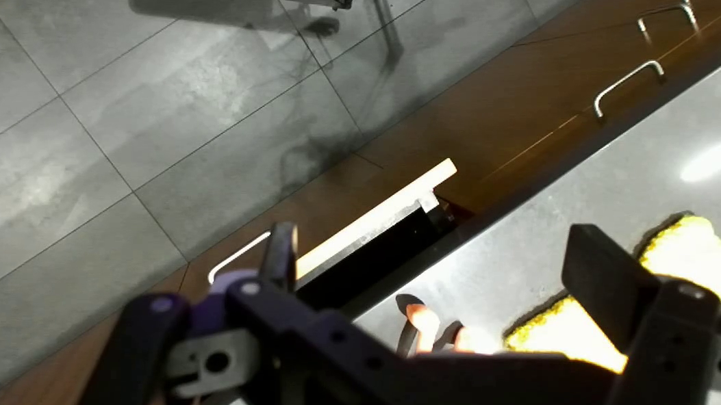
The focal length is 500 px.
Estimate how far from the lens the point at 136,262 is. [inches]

52.1 inches

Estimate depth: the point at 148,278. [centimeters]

133.7 centimeters

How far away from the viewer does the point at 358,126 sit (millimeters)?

1383 millimeters

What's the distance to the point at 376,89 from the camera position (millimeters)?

1373 millimeters

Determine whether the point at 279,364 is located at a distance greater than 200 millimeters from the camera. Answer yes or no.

no

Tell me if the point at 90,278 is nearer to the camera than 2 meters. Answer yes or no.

yes

